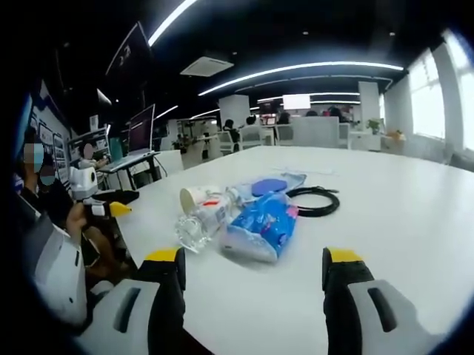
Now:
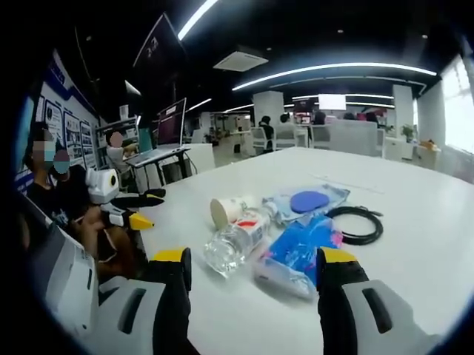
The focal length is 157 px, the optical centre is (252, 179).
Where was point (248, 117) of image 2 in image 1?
[214, 122]
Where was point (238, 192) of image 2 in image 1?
[204, 184]
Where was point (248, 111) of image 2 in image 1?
[214, 116]
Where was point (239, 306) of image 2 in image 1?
[209, 274]
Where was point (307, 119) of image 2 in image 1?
[273, 120]
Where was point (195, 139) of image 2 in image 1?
[164, 147]
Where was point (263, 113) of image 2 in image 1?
[228, 117]
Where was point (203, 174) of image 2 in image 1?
[172, 176]
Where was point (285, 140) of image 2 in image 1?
[251, 141]
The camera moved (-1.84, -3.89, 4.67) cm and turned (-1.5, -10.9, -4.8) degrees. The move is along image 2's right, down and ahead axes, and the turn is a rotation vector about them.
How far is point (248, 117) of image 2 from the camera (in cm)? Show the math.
In image 1: (214, 122)
Lens distortion: too large to triangulate
Estimated depth ≈ 530.6 cm
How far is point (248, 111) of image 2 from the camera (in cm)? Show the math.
In image 1: (214, 116)
Lens distortion: too large to triangulate
Estimated depth ≈ 527.4 cm
